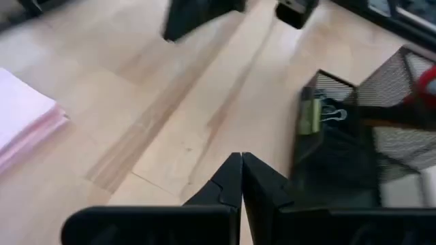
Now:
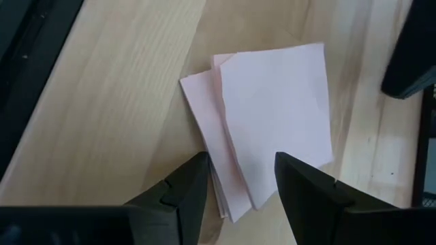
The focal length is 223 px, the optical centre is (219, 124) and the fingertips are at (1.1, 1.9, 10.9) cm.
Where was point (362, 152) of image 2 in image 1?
[173, 161]
